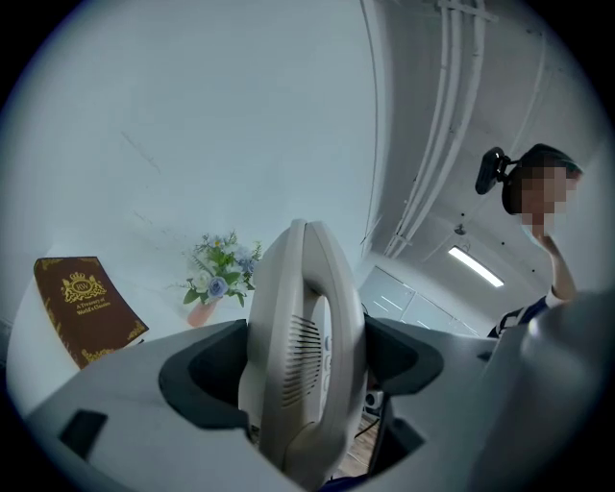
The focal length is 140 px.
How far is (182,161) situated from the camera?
0.242 meters

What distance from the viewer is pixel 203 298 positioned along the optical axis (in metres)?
0.274

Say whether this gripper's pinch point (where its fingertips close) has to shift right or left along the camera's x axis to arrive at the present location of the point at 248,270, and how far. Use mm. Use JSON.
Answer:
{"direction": "left", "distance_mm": 154}

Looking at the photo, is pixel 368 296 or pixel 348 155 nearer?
pixel 348 155

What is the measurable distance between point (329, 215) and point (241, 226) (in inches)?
23.24

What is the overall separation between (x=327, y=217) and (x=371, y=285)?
2708 millimetres

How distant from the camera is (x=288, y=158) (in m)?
0.464

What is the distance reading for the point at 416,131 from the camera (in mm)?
1262

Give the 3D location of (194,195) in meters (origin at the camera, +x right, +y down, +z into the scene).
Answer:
(-0.285, -0.135, 0.306)

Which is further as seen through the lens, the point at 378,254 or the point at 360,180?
the point at 378,254

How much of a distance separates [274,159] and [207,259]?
0.364m

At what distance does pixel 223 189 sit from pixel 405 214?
2351mm

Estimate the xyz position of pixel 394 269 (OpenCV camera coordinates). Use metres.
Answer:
(2.015, 0.489, 3.013)

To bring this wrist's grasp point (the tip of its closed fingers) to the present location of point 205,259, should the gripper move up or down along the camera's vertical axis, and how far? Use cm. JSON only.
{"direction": "up", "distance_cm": 2.7}

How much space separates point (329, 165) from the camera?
0.652 meters

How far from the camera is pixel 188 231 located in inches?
13.23

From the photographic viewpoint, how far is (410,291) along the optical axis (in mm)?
2717

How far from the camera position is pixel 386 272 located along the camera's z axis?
3045 mm

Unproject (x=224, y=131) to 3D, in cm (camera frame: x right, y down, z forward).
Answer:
(-20.2, -29.0, 27.3)

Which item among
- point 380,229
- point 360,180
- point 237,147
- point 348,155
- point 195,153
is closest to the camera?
point 195,153

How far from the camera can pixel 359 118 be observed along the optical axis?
2.025 feet

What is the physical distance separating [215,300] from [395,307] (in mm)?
3351

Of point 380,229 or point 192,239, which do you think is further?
point 380,229

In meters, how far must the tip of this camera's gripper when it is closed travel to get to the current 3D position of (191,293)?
0.305

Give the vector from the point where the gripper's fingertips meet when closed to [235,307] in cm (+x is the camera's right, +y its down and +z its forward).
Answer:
(-34.7, 23.5, 52.3)

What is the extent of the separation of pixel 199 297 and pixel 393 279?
3.508m

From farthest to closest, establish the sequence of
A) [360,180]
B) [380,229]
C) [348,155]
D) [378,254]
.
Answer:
[378,254], [380,229], [360,180], [348,155]
